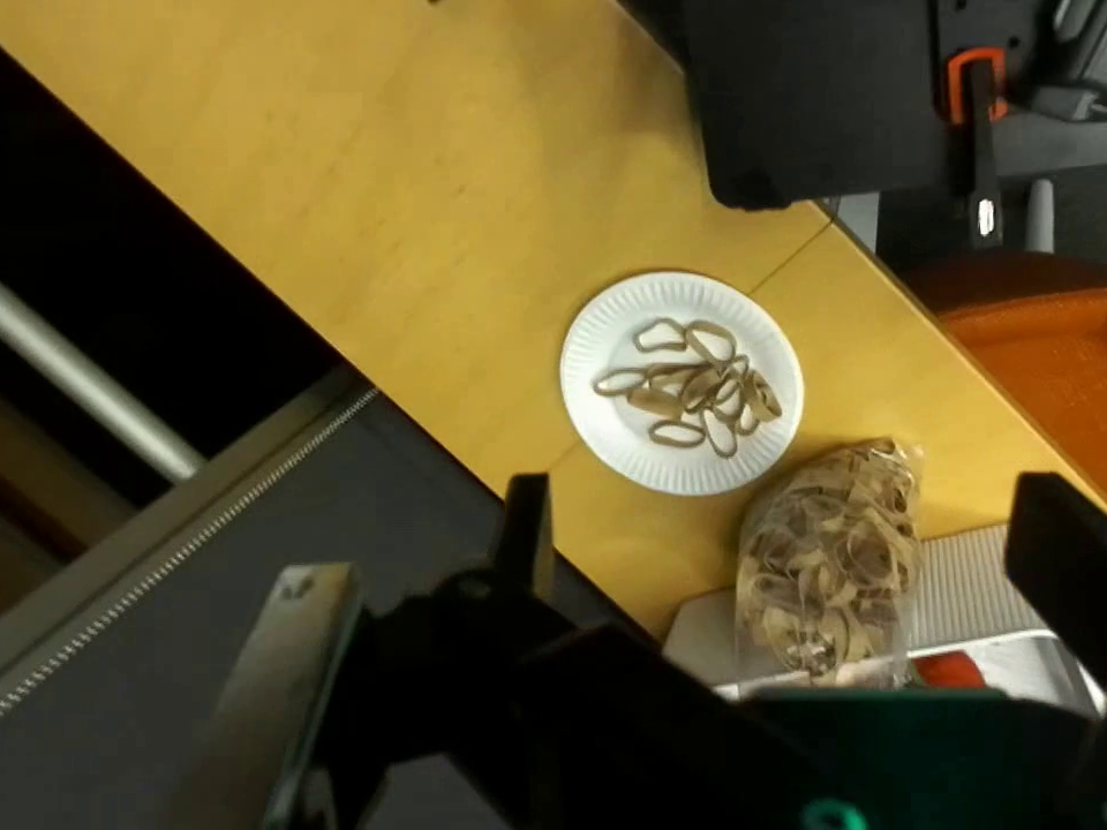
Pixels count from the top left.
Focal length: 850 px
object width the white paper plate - 231 mm
